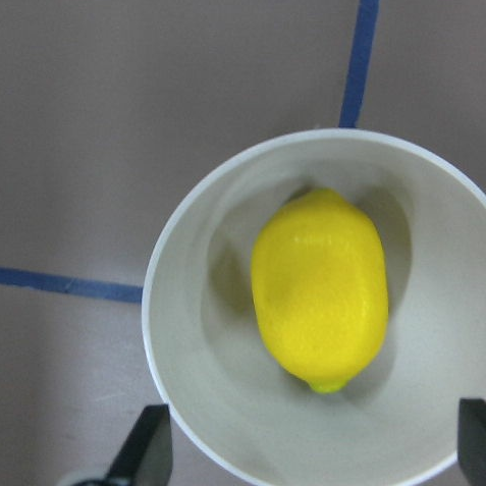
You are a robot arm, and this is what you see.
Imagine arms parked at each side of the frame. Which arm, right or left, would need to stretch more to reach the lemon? Left.
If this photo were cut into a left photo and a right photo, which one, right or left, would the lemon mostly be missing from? Left.
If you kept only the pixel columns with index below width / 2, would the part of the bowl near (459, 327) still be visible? No.
